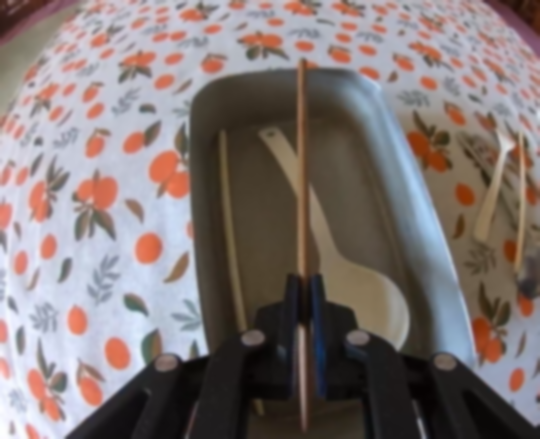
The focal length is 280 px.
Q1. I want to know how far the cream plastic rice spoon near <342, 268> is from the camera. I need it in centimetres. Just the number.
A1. 15.6

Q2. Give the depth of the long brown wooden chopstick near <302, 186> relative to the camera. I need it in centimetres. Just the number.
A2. 14.2

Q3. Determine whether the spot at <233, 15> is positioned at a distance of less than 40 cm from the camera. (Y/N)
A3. Y

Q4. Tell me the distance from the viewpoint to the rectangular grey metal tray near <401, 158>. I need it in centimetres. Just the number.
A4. 15.0

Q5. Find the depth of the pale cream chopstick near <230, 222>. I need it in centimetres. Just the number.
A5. 17.8

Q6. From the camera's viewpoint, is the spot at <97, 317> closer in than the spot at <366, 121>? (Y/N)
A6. Y

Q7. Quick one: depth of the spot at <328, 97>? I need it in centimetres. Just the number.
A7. 18.7

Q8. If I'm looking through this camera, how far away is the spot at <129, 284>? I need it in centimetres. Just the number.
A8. 16.8

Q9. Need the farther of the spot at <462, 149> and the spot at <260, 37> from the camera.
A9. spot at <260, 37>

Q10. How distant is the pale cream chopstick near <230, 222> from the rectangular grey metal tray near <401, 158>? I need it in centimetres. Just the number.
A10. 11.3

